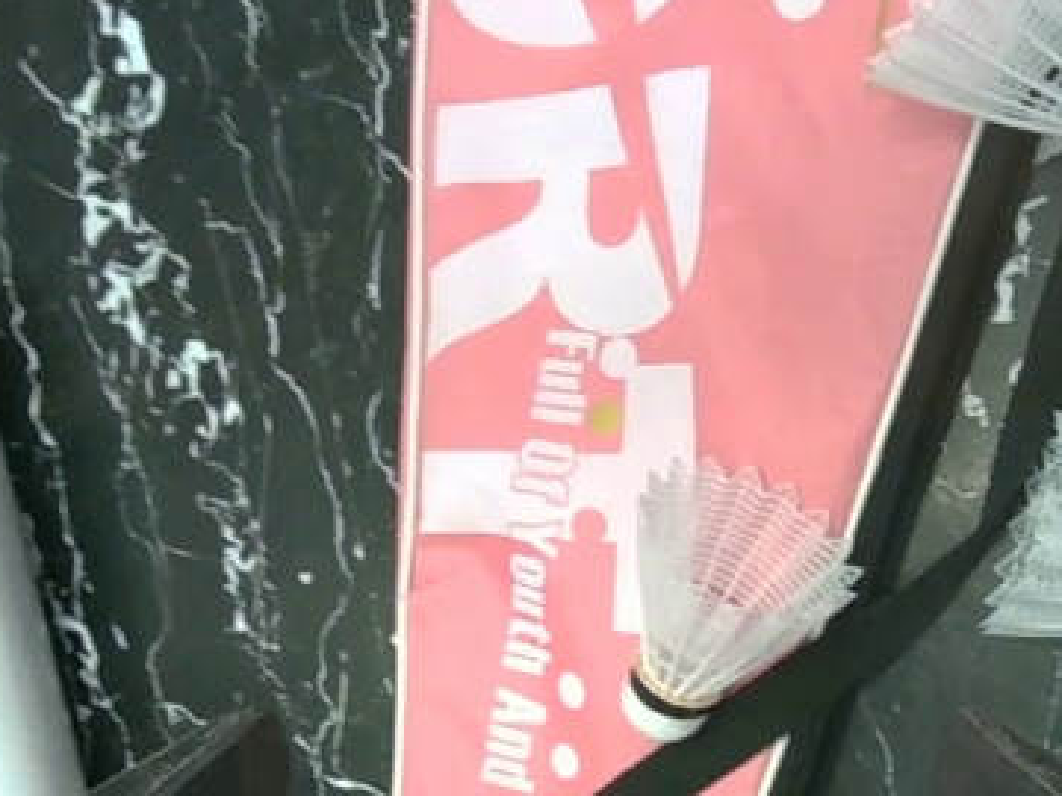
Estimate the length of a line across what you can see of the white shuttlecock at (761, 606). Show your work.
True size ≈ 5.2 cm
Edges: (642, 597), (834, 613)
Size in the image = √((834 − 642)² + (613 − 597)²) = 193 px
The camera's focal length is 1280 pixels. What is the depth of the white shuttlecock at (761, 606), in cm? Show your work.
Depth = focal length × true size ÷ size in the image = 1280 × 5.2 ÷ 193 = 34.5 cm
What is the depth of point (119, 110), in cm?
51.8
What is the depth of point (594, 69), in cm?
40.0
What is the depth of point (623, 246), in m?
0.39
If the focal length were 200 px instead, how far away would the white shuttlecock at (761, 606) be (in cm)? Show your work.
Depth = focal length × true size ÷ size in the image = 200 × 5.2 ÷ 193 = 5.4 cm
